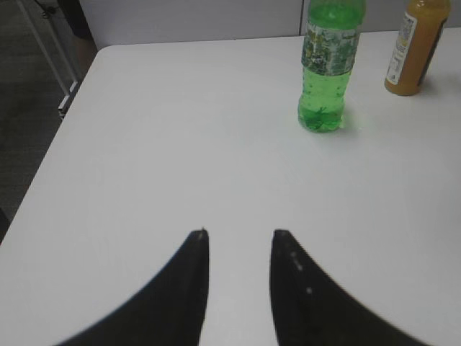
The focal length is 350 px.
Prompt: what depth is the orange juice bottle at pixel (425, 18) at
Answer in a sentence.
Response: The orange juice bottle at pixel (425, 18) appears at a camera distance of 17.0 in.

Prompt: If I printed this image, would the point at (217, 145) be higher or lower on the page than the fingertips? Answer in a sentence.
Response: The point at (217, 145) is higher in the image.

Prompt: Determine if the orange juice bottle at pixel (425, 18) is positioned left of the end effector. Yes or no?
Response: No

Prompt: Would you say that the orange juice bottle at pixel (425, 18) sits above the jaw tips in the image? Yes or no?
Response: Yes.

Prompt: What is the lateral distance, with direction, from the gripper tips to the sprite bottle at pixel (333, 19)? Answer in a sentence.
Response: Measured left/right from the fingertips, the sprite bottle at pixel (333, 19) sits 3.9 in right.

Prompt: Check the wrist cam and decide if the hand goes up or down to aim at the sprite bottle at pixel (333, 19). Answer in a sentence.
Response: To point straight at the sprite bottle at pixel (333, 19), the robot's hand shifts in its camera picture up.

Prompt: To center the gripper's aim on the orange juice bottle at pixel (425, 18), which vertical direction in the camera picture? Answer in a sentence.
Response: The gripper, to aim squarely at the orange juice bottle at pixel (425, 18), must move in the image up.

